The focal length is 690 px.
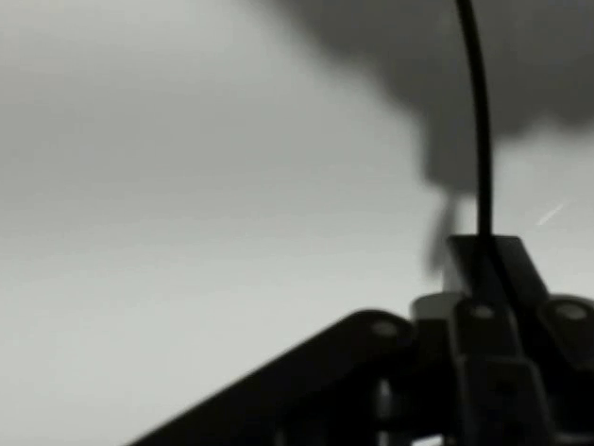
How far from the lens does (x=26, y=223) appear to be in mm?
272

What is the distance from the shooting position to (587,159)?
0.600ft

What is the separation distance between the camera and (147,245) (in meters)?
0.254

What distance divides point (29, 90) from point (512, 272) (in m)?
0.181

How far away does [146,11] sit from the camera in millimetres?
219

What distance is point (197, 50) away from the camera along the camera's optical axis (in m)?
0.217

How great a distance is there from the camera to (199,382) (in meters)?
0.270

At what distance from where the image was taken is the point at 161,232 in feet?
0.819

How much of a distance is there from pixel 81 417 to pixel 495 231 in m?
0.196

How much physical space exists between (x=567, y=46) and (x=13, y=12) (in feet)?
0.580

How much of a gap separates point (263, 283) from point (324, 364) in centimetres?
13.3

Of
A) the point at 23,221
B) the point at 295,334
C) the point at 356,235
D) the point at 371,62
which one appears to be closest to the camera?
the point at 371,62

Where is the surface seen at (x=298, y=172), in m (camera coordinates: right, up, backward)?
(0.001, 0.016, -0.220)

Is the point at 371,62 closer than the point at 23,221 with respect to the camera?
Yes

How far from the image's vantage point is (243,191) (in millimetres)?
230

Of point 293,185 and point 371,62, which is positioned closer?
point 371,62

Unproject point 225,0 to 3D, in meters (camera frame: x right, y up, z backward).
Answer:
(-0.021, 0.066, -0.208)

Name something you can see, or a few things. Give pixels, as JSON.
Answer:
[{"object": "cord", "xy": [470, 33]}]
